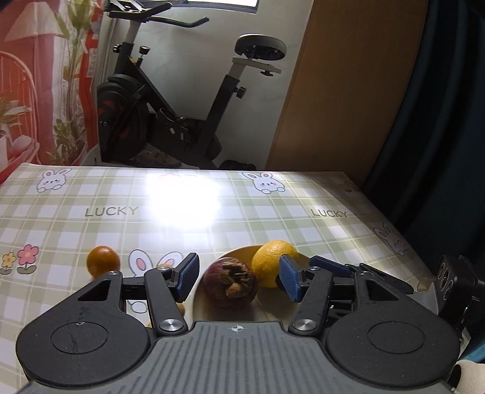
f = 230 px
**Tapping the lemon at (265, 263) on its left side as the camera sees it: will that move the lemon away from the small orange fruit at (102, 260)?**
yes

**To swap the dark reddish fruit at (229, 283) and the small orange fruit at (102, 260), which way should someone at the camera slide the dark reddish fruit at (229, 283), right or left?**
left

